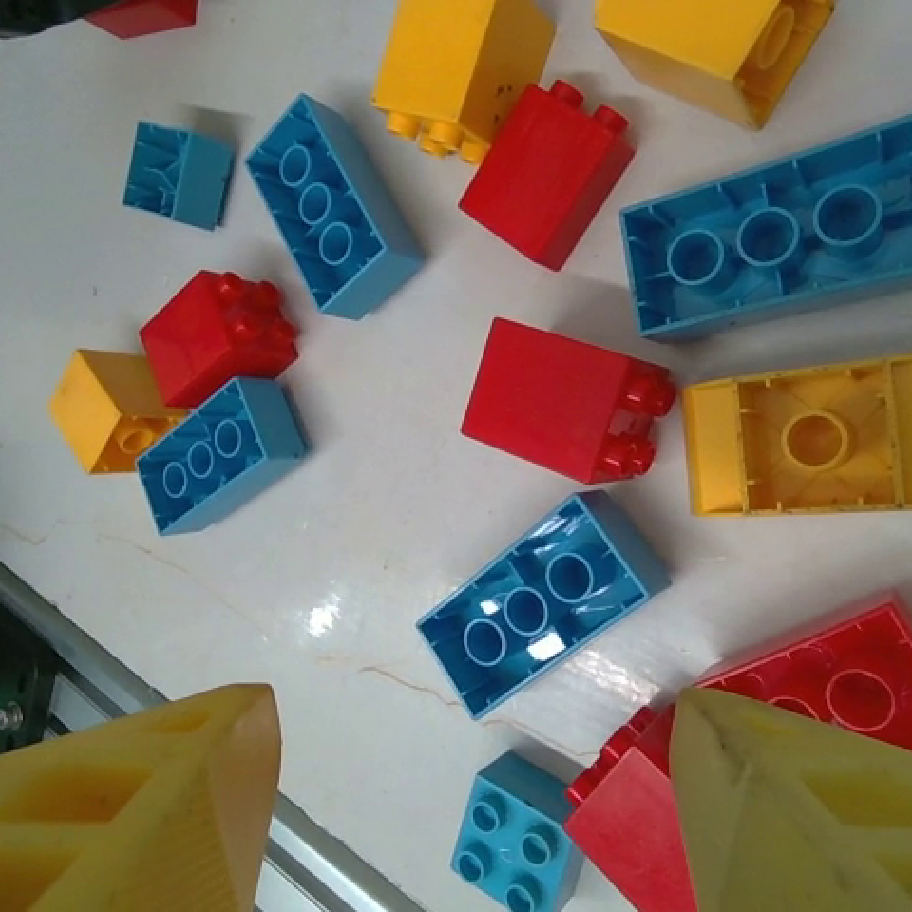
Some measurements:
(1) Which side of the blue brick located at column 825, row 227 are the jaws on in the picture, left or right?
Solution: Left.
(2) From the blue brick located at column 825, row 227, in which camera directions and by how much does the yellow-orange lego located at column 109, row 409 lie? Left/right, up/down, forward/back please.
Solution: 21.0 centimetres left / 3.2 centimetres down / 11.4 centimetres forward.
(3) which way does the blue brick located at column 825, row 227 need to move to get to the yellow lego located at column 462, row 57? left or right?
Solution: Left.
